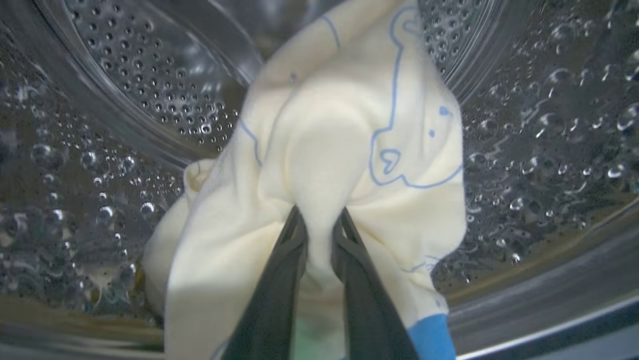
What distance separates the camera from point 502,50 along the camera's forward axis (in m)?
0.28

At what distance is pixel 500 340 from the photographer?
13.2 cm

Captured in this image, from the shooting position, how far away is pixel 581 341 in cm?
11.1

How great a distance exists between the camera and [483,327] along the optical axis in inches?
5.59

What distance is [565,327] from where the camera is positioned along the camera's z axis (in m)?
0.12
